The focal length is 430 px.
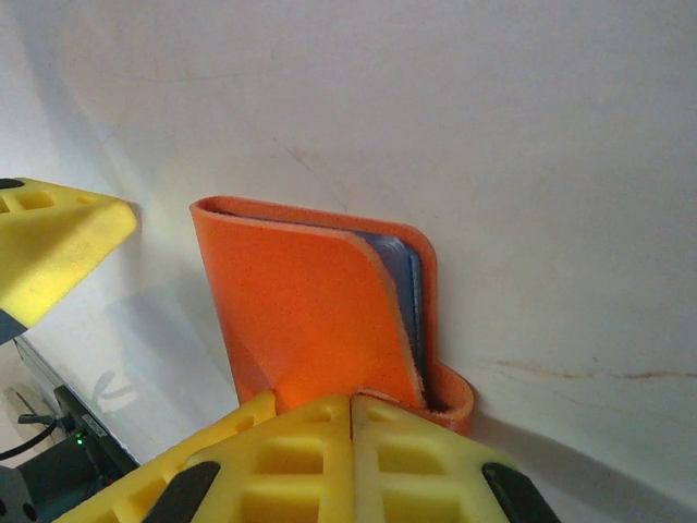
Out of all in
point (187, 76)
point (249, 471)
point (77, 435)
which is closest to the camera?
point (249, 471)

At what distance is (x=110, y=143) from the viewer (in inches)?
6.47

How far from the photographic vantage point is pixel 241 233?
4.09 inches

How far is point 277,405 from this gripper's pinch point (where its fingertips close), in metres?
0.04

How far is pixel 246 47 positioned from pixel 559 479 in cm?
11.3

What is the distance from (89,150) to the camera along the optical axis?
180mm

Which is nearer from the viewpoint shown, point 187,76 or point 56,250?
point 187,76

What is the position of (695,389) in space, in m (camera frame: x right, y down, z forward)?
(0.051, 0.019, 0.062)

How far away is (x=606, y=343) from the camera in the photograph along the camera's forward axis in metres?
0.07

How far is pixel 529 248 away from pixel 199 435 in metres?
0.09

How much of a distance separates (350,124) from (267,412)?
7.8cm

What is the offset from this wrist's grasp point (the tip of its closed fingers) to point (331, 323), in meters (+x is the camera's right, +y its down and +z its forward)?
(-0.005, -0.020, 0.001)

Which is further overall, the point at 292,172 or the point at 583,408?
the point at 292,172

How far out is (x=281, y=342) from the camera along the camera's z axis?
0.360 feet

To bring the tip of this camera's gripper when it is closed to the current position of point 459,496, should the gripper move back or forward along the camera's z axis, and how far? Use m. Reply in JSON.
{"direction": "back", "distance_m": 0.035}

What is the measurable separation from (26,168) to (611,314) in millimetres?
310

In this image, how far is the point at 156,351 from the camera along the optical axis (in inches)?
8.41

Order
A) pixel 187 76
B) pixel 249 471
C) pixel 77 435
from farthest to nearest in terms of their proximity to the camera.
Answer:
1. pixel 77 435
2. pixel 187 76
3. pixel 249 471

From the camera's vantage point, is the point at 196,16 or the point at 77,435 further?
the point at 77,435

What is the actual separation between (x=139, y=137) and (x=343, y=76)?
3.75 inches

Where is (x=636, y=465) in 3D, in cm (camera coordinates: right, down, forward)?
(4.9, 3.4, 7.1)

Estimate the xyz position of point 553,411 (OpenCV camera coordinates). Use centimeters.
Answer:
(3.8, 2.7, 7.8)

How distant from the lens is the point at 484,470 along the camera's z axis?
6.2 cm

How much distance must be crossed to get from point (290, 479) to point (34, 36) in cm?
21.2

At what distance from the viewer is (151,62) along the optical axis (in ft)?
0.41

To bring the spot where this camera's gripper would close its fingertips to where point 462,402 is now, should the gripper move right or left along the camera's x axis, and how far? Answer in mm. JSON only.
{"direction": "right", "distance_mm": 22}

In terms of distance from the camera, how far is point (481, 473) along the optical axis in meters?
0.06
